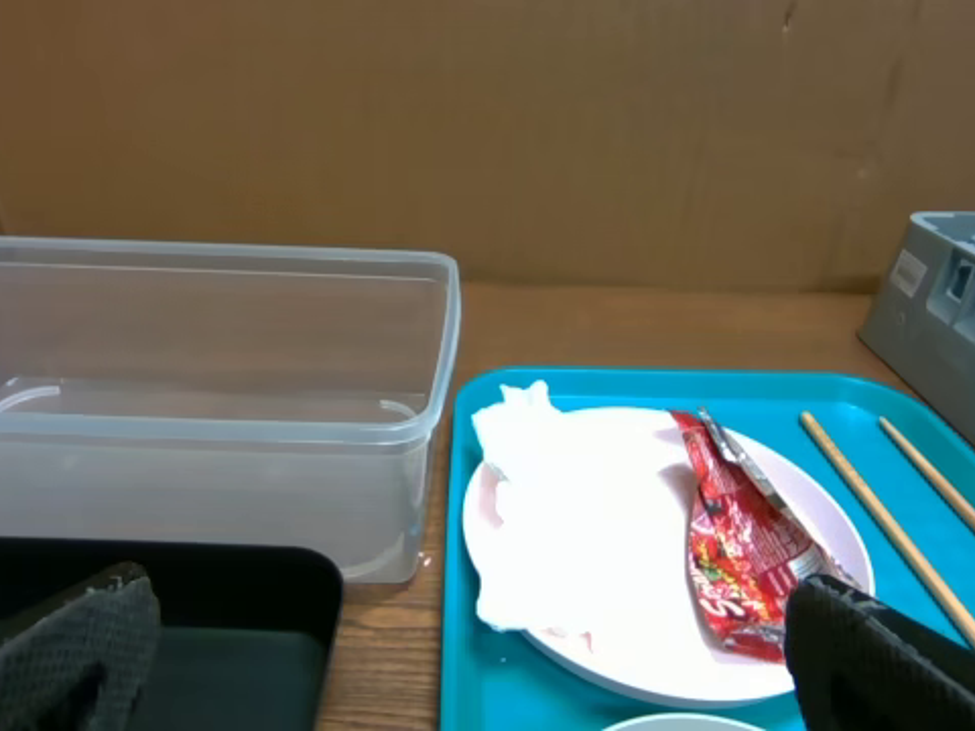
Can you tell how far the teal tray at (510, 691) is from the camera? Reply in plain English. It's roughly 25.9 cm from the lens.
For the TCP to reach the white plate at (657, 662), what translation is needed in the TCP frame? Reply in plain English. To get to the white plate at (657, 662): 7.3 cm right, 15.0 cm down and 11.4 cm forward.
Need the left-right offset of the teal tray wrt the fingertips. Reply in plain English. 1.4 cm right, approximately.
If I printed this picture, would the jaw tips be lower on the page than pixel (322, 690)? No.
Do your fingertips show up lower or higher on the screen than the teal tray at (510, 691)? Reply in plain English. The fingertips are higher in the 2D image.
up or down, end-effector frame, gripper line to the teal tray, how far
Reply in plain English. Estimate: 15.6 cm down.
